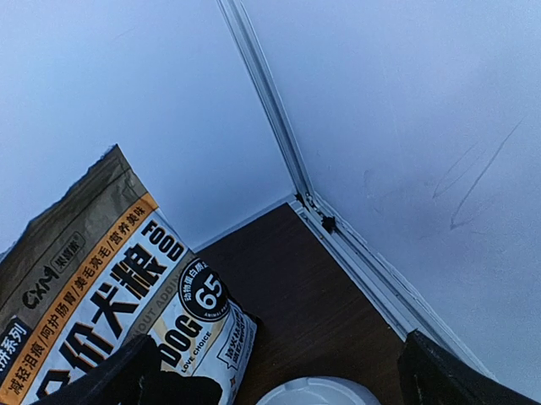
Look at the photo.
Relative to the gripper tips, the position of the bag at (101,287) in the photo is higher.
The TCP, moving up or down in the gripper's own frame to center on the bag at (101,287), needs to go 7.0 centimetres down.
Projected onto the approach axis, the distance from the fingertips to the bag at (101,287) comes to 10.3 centimetres.
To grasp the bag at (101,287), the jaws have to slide left.
